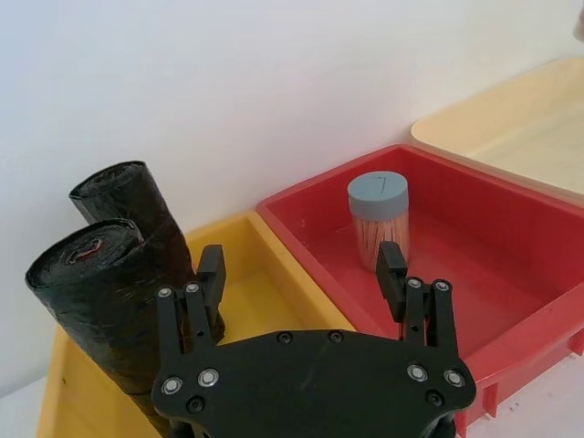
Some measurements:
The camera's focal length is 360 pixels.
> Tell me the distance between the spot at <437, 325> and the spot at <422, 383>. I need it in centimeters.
That's roughly 3.5 cm.
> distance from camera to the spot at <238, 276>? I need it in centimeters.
Depth: 37.1 cm.
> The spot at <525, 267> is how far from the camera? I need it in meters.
It's 0.314 m away.
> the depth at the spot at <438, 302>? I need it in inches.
The depth is 5.5 in.
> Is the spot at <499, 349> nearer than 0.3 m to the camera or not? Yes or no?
Yes
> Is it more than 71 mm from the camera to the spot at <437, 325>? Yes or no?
Yes
